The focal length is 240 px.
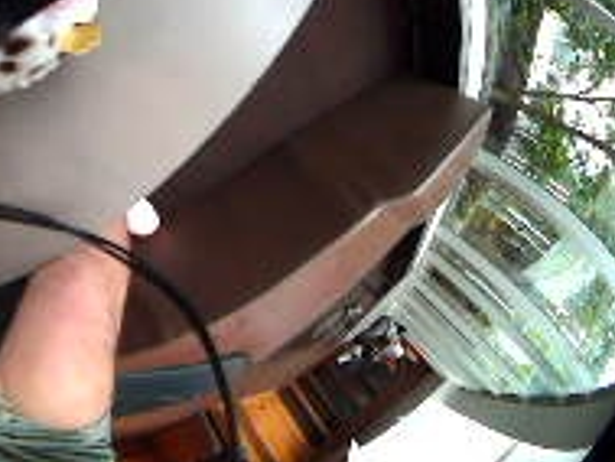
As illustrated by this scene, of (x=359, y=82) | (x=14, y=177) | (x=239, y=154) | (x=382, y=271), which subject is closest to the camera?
(x=14, y=177)

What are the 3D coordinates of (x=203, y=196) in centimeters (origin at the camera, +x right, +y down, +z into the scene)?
(-32.8, -10.1, 73.0)

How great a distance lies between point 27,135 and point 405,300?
207.80 inches

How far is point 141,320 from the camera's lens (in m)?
0.496

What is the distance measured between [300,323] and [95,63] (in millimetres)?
926

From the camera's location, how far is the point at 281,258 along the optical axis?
59.2 centimetres

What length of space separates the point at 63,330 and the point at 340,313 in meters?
3.439

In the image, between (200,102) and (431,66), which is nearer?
(200,102)

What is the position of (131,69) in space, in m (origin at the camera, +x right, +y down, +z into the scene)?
(-0.108, -0.099, 0.104)

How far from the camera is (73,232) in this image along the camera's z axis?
0.141 meters

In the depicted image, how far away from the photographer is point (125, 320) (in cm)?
48.9

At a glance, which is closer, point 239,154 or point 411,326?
point 239,154

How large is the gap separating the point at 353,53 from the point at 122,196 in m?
0.954

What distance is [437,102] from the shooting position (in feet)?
2.692

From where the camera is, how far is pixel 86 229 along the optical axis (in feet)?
0.507

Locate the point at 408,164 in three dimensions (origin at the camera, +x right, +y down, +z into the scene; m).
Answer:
(0.293, -0.174, 0.681)

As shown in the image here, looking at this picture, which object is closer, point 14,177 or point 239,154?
point 14,177

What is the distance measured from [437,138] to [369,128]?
0.742 ft

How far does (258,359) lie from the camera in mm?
957

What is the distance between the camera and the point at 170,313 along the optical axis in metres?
0.516

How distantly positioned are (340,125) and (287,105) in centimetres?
20.0

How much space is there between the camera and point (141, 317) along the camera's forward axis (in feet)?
1.645

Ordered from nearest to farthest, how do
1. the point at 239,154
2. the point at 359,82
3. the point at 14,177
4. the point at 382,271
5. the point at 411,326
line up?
1. the point at 14,177
2. the point at 239,154
3. the point at 359,82
4. the point at 382,271
5. the point at 411,326
